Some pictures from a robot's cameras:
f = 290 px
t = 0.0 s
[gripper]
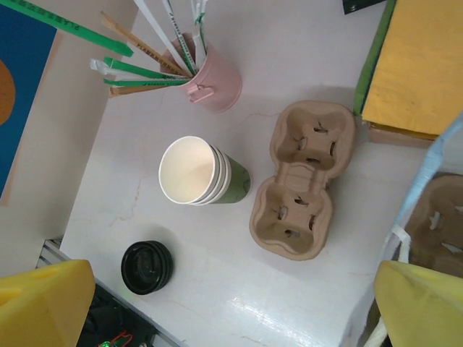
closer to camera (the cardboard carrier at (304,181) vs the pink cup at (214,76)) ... The cardboard carrier
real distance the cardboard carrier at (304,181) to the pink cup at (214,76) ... 8.4 inches
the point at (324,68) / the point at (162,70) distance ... 10.2 inches
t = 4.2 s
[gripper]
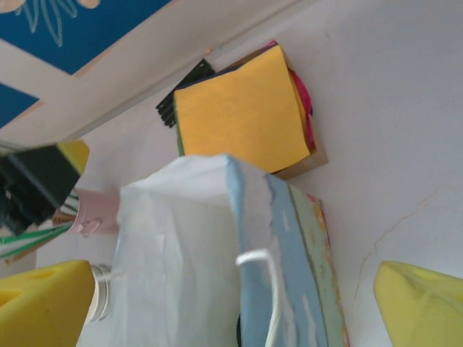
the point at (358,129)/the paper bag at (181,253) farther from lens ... The point at (358,129)
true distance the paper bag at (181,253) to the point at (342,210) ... 9.4 inches
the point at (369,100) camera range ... 16.4 inches
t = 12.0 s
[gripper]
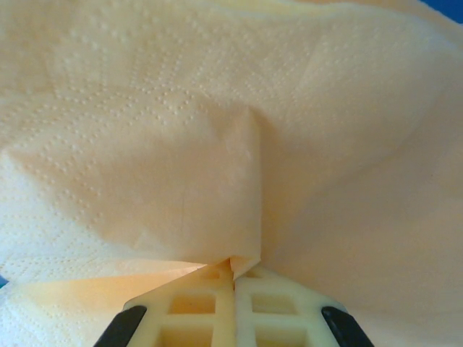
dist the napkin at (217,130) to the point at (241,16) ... 1.2 inches
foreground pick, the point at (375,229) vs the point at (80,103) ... The point at (80,103)
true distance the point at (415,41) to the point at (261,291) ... 3.2 inches
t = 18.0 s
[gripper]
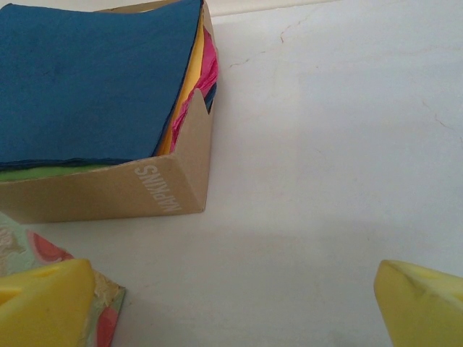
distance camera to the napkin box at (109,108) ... 7.3 inches
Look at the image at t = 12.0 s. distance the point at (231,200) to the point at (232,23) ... 1.9 inches
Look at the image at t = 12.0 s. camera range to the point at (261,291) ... 2.8 inches
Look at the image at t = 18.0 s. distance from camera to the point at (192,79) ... 7.9 inches
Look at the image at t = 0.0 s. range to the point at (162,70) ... 18.1 inches
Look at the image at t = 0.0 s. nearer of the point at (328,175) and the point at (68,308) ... The point at (68,308)
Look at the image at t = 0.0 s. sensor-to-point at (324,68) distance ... 17.6 inches
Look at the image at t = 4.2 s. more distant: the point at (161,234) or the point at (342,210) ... The point at (342,210)
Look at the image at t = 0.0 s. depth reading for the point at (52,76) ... 25.2 inches
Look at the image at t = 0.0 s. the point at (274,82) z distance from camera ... 19.1 inches
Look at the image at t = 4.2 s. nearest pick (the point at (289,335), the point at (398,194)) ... The point at (289,335)
